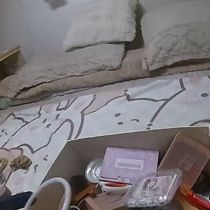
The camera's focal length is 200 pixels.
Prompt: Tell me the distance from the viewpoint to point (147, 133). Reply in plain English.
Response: Estimated at 0.315m.

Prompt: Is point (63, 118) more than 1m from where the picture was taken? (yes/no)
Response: no

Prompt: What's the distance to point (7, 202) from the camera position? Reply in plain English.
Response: 0.197m from the camera.

